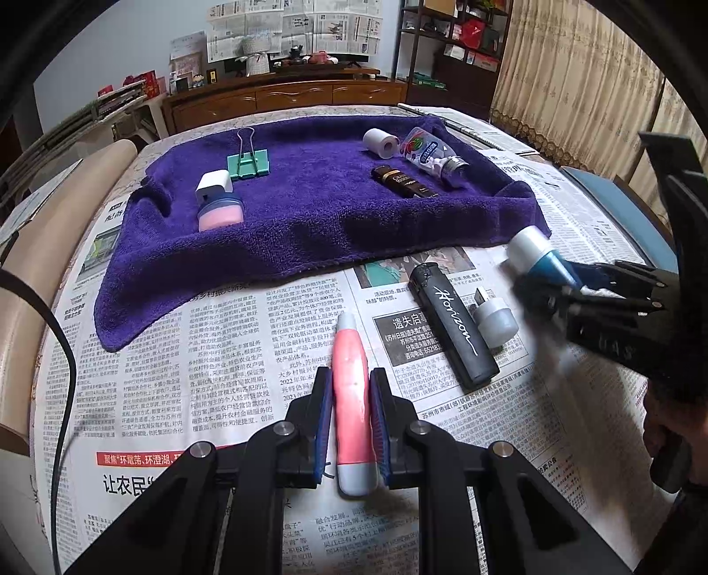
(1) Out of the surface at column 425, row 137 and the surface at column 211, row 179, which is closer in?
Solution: The surface at column 211, row 179
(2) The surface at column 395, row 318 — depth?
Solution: 152 mm
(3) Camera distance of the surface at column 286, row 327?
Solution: 144 mm
